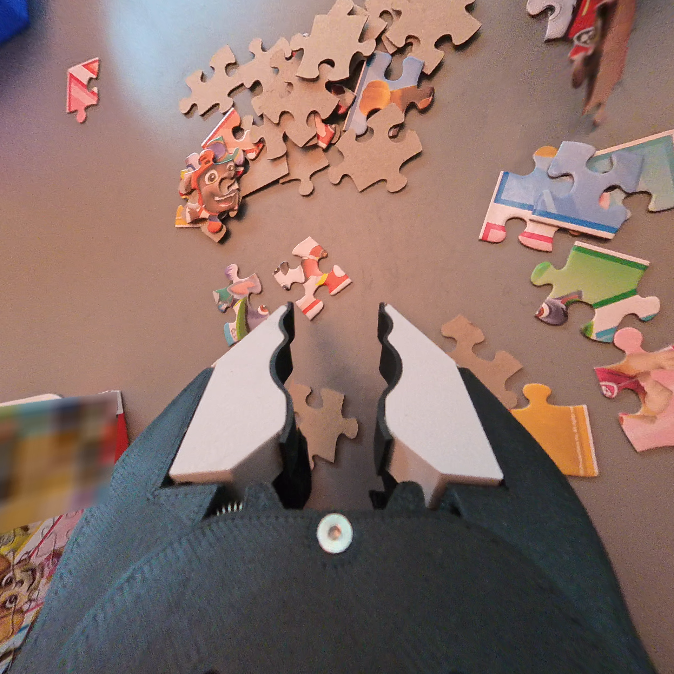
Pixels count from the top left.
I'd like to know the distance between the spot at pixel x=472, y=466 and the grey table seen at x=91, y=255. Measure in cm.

28.4 cm

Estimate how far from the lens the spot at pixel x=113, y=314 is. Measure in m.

0.210 m

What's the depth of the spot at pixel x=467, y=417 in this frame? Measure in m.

0.075 m

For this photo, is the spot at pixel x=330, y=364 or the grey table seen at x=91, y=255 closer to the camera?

the spot at pixel x=330, y=364

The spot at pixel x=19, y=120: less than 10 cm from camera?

no

